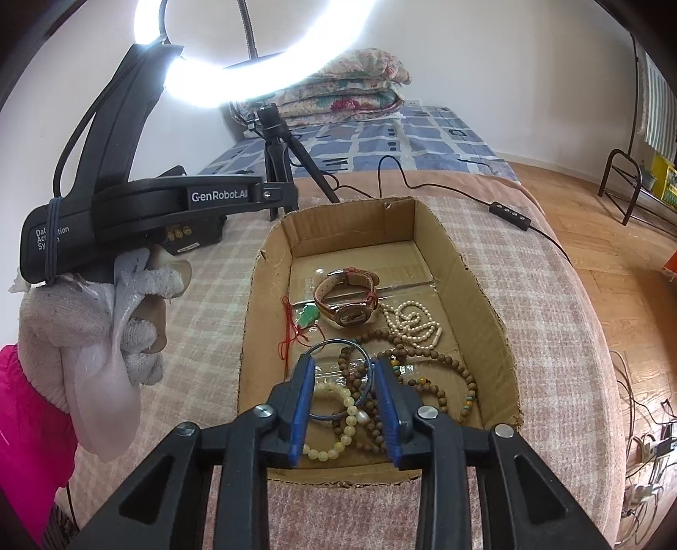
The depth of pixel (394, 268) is 28.2 cm.
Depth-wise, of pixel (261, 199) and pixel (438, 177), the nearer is pixel (261, 199).
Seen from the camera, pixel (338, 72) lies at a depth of 70.4 cm.
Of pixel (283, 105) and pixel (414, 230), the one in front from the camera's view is pixel (414, 230).
